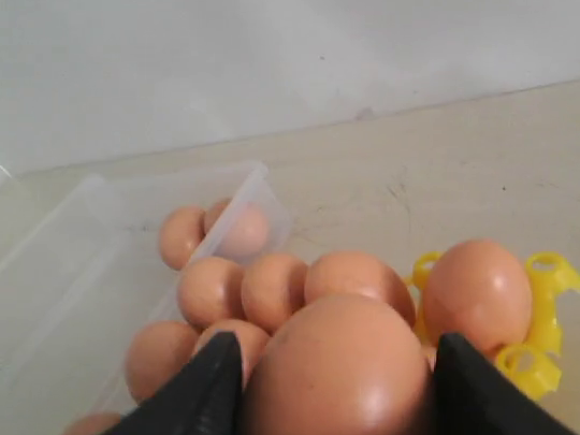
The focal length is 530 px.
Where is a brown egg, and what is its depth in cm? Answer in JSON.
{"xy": [337, 415], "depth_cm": 9.1}
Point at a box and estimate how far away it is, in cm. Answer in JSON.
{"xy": [87, 278], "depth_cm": 50.5}
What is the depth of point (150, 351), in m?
0.252
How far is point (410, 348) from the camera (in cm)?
10.4
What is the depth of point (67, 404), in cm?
37.8
